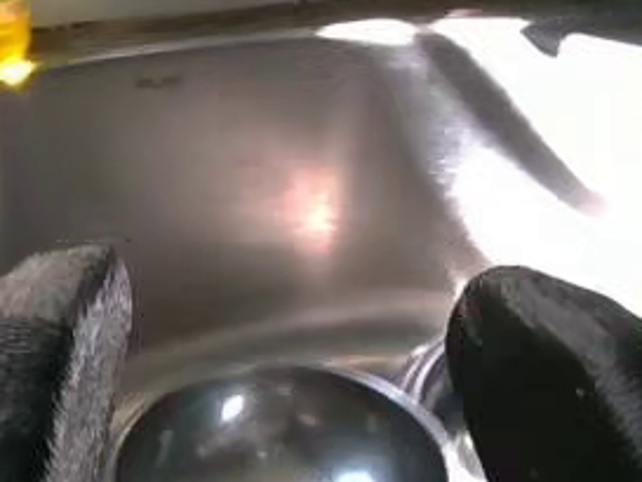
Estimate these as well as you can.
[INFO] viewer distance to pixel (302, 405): 47.2 cm
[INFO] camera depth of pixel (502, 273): 9.7 cm
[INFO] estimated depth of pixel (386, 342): 58.2 cm
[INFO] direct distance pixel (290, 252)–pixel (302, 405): 12.5 cm
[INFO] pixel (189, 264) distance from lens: 54.3 cm
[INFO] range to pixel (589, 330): 8.1 cm
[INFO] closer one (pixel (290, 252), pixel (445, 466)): Pixel (445, 466)
